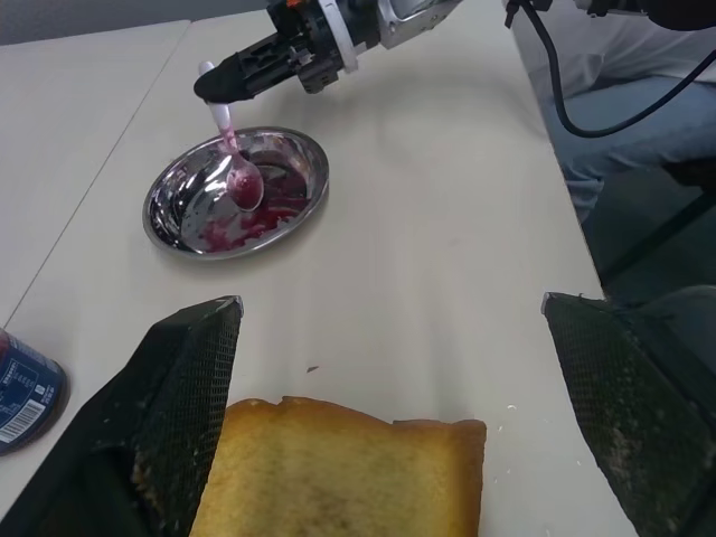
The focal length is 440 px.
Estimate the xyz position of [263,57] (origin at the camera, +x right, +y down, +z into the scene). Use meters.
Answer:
(-0.067, -0.148, 0.306)

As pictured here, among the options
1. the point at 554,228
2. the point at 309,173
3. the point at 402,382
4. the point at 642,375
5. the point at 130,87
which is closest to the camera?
the point at 642,375

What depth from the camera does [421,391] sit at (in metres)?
0.233

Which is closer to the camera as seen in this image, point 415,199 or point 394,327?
point 394,327

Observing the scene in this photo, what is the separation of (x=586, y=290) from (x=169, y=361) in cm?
24.4

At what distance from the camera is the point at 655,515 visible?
65 millimetres

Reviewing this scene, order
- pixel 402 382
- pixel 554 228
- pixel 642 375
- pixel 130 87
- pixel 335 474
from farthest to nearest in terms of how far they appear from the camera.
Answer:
pixel 130 87
pixel 554 228
pixel 402 382
pixel 335 474
pixel 642 375

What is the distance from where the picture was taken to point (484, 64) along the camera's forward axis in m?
0.410

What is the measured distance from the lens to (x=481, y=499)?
19.9 centimetres

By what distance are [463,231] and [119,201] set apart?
289mm

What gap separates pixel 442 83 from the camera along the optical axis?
1.319ft

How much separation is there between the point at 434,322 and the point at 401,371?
36 millimetres

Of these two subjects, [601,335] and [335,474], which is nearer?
[601,335]

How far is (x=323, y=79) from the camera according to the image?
1.081ft

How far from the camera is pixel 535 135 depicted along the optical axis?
1.119ft

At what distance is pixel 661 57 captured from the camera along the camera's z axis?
644 millimetres

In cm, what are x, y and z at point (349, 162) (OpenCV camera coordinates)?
(-0.8, -8.6, 35.4)

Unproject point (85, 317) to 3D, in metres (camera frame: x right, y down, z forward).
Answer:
(-0.189, 0.032, 0.303)

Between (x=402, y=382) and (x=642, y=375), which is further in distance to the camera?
(x=402, y=382)

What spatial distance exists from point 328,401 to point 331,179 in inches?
6.96

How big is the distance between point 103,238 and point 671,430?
0.383 meters

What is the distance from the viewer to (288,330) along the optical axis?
0.882 ft
